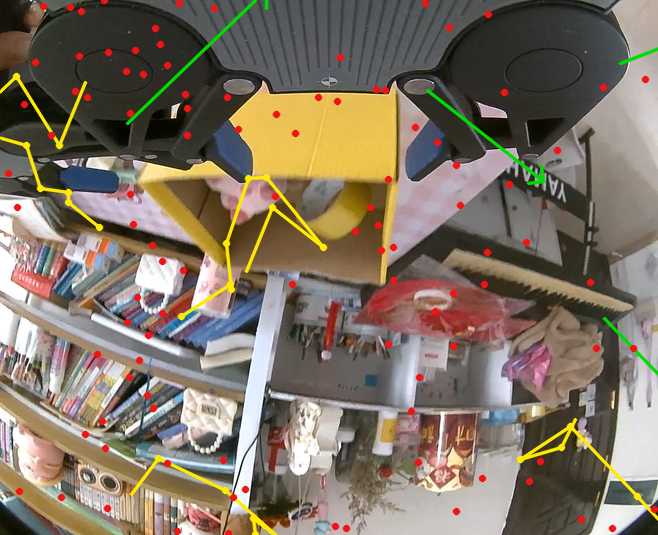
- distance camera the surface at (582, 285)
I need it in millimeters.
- roughly 568 mm
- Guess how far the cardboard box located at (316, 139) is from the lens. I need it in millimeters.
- roughly 235 mm
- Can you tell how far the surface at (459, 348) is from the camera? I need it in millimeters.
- roughly 948 mm
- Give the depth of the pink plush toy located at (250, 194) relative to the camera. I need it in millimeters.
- roughly 346 mm
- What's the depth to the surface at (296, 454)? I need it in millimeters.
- roughly 574 mm
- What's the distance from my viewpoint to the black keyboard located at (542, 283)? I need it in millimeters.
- roughly 570 mm
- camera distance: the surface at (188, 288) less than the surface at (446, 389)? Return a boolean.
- true
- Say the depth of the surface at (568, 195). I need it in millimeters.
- roughly 857 mm
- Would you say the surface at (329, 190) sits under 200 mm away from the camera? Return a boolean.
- false
